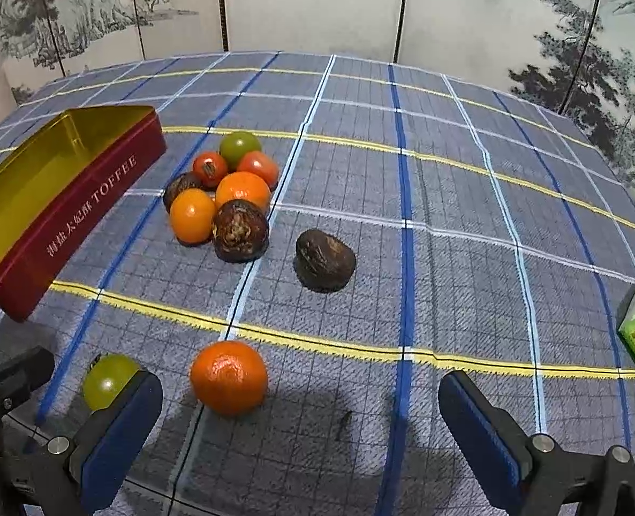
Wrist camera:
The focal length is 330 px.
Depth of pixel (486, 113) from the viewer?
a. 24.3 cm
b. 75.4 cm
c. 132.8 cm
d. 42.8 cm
d. 42.8 cm
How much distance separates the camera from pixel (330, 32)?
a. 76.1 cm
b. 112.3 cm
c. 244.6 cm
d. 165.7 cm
a. 76.1 cm
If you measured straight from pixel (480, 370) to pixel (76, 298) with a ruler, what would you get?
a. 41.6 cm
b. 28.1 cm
b. 28.1 cm
